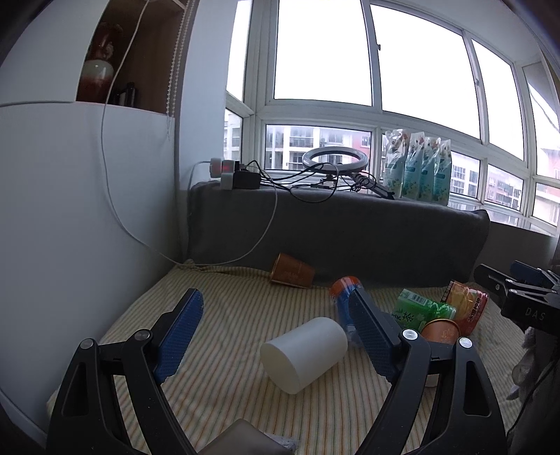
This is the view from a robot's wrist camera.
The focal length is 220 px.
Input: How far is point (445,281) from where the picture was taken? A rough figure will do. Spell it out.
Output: forty-five centimetres
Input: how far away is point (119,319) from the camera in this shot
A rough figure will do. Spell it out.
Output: twenty-nine centimetres
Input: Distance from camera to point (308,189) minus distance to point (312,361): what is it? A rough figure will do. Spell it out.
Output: twenty-eight centimetres
